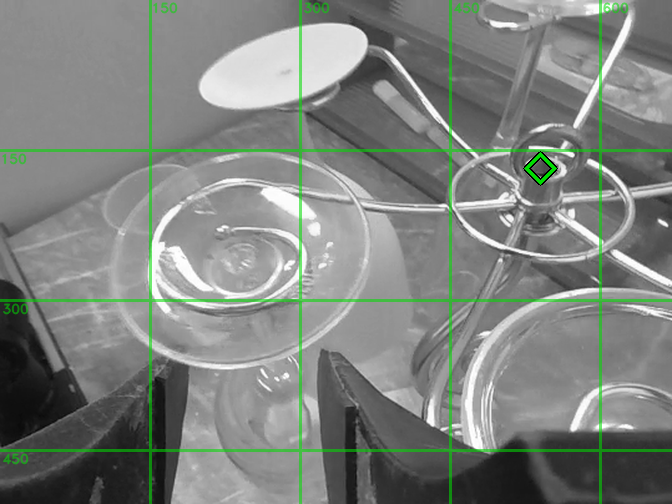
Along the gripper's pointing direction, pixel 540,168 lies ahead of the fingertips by 6.1 cm.
